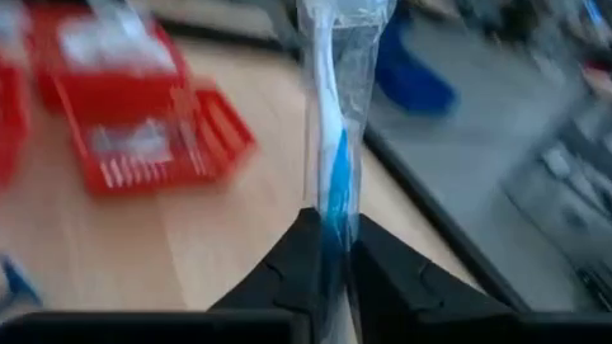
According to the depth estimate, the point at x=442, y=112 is 3.2 m from the camera.
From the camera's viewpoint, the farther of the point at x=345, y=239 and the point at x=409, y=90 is the point at x=409, y=90.
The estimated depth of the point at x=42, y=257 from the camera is 0.3 m.
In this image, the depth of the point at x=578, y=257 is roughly 2.4 m.
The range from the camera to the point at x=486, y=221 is 2.3 m.
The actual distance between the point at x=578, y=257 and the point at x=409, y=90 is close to 1.5 m.
